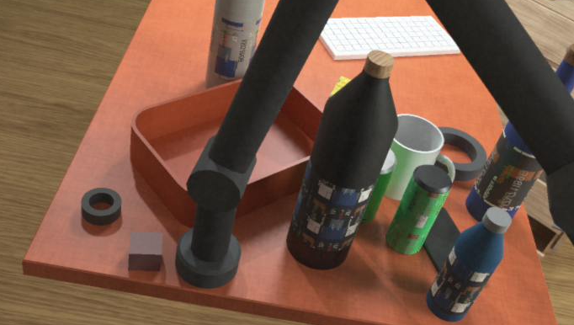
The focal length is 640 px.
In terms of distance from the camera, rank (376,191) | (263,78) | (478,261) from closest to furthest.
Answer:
1. (263,78)
2. (478,261)
3. (376,191)

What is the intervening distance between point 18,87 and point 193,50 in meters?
1.515

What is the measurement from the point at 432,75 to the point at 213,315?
992 millimetres

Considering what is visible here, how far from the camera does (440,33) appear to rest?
54.37 inches

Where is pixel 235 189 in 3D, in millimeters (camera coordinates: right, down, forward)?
(-55, 28, 687)

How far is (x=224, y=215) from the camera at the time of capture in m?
0.739

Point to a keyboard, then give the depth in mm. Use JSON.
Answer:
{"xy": [385, 37], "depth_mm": 1322}

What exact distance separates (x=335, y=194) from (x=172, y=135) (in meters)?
0.339

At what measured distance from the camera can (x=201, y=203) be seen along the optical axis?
2.339 feet

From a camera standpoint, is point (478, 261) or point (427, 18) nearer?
point (478, 261)

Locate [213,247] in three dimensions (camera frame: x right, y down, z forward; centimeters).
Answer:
(-8.8, 10.1, 77.4)

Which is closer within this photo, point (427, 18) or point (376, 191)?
point (376, 191)

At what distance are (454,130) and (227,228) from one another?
1.722 feet

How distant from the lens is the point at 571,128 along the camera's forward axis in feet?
1.520

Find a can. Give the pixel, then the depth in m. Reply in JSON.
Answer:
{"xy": [418, 209], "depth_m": 0.846}

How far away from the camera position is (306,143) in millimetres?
1045

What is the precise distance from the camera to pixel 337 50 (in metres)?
1.250

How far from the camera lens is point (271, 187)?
90.6 centimetres

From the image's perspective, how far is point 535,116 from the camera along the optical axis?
46.8cm

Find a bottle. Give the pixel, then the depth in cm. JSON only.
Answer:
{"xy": [344, 166], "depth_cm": 73.7}
